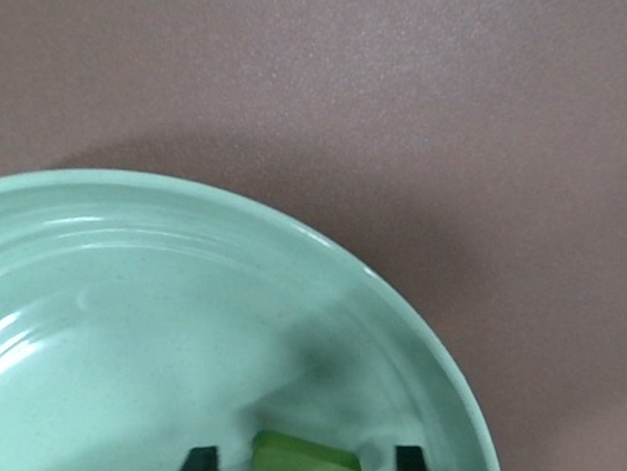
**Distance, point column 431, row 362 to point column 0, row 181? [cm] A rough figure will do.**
about 11 cm

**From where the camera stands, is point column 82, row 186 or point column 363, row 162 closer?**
point column 82, row 186

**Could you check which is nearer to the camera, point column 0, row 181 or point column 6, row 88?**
point column 0, row 181

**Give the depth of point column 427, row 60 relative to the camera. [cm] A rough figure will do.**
about 15 cm

